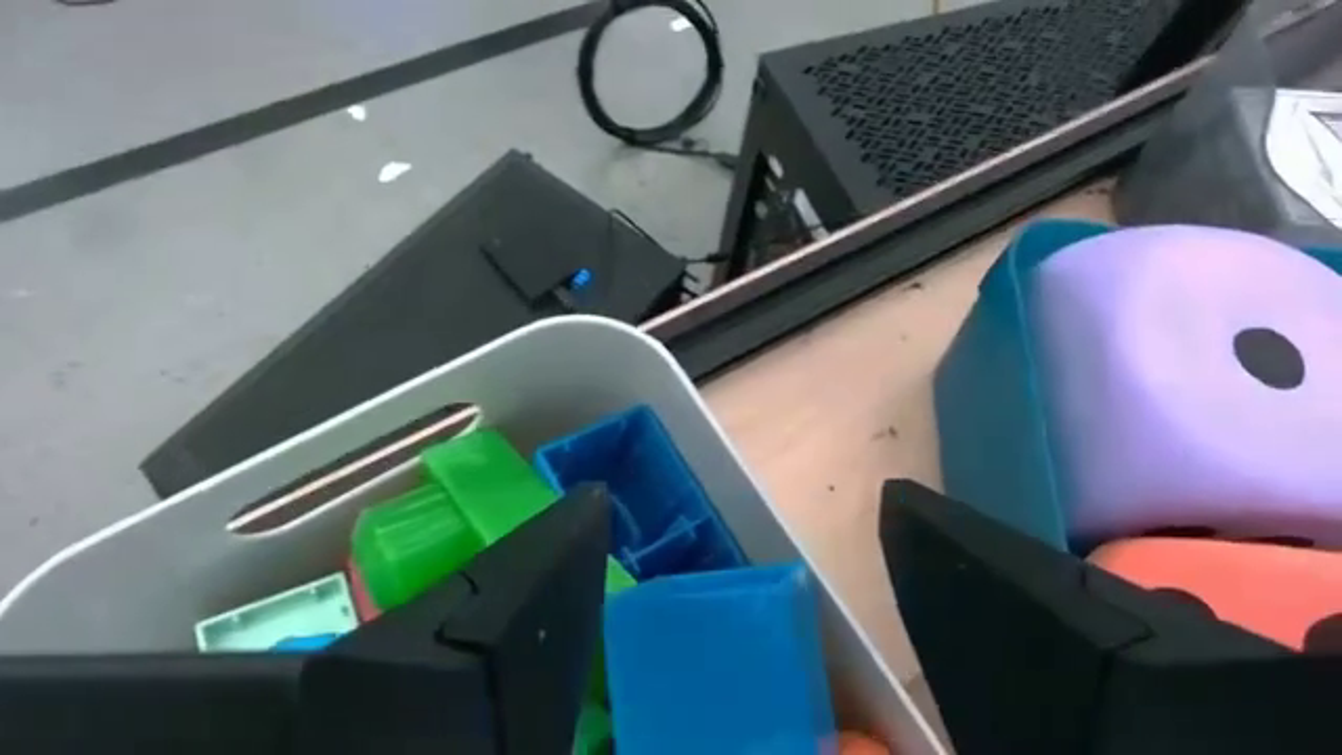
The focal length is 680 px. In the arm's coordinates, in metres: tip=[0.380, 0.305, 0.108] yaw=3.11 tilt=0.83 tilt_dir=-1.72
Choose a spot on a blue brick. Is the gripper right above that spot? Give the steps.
Blue brick: at (703, 609)
Where the gripper would land: (695, 569)
Offset right in the picture ~ -0.006 m
Offset up in the picture ~ -0.015 m
Picture right, in the arm's axes = (cos(yaw), sin(yaw)) = (cos(3.11), sin(3.11)) = (-1.000, 0.032)
Picture up, in the arm's axes = (-sin(yaw), cos(yaw)) = (-0.032, -1.000)
Move = offset right * picture right + offset up * picture up = -0.006 * (-1.000, 0.032) + (-0.015) * (-0.032, -1.000) = (0.006, 0.015) m
New position = tip + move = (0.380, 0.305) + (0.006, 0.015) = (0.386, 0.320) m
Distance to move = sqrt(0.006**2 + 0.015**2) = 0.016 m
Lined up (within 0.02 m)? 0.016 < 0.02, so yes
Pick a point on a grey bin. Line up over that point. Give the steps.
Grey bin: at (693, 420)
Where the gripper would land: (695, 569)
Offset right in the picture ~ -0.003 m
Offset up in the picture ~ 0.028 m
Picture right, in the arm's axes = (cos(yaw), sin(yaw)) = (cos(3.11), sin(3.11)) = (-1.000, 0.032)
Picture up, in the arm's axes = (-sin(yaw), cos(yaw)) = (-0.032, -1.000)
Move = offset right * picture right + offset up * picture up = -0.003 * (-1.000, 0.032) + 0.028 * (-0.032, -1.000) = (0.002, -0.028) m
New position = tip + move = (0.380, 0.305) + (0.002, -0.028) = (0.382, 0.277) m
Distance to move = sqrt(0.002**2 + (-0.028)**2) = 0.028 m
Lined up before the move (within 0.02 m)? 0.028 >= 0.02, so no
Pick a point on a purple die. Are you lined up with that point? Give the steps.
Purple die: at (1175, 378)
Where the gripper would land: (695, 569)
Offset right in the picture ~ 0.107 m
Offset up in the picture ~ 0.038 m
Picture right, in the arm's axes = (cos(yaw), sin(yaw)) = (cos(3.11), sin(3.11)) = (-1.000, 0.032)
Picture up, in the arm's axes = (-sin(yaw), cos(yaw)) = (-0.032, -1.000)
Move = offset right * picture right + offset up * picture up = 0.107 * (-1.000, 0.032) + 0.038 * (-0.032, -1.000) = (-0.108, -0.035) m
New position = tip + move = (0.380, 0.305) + (-0.108, -0.035) = (0.272, 0.270) m
Distance to move = sqrt((-0.108)**2 + (-0.035)**2) = 0.114 m
Lined up (within 0.02 m)? 0.114 >= 0.02, so no
